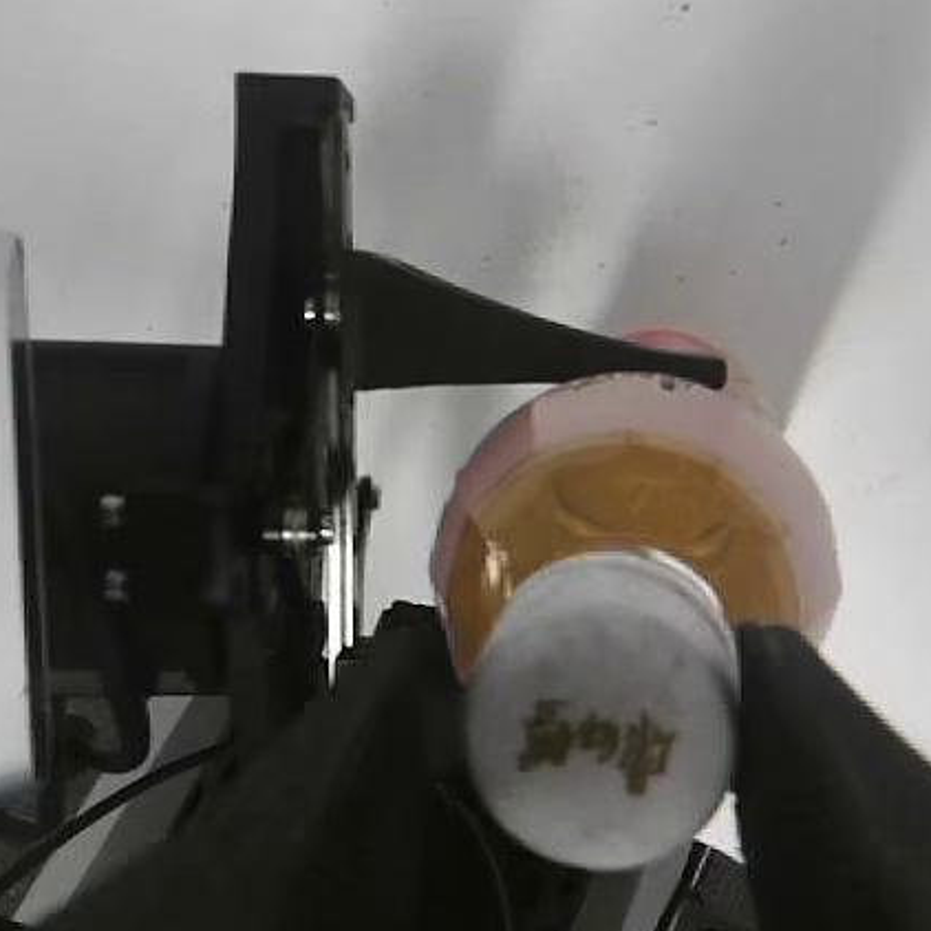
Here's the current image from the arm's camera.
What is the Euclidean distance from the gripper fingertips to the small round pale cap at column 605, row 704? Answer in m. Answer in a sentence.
The gap from the gripper tips to the small round pale cap at column 605, row 704 is around 0.009 meters.
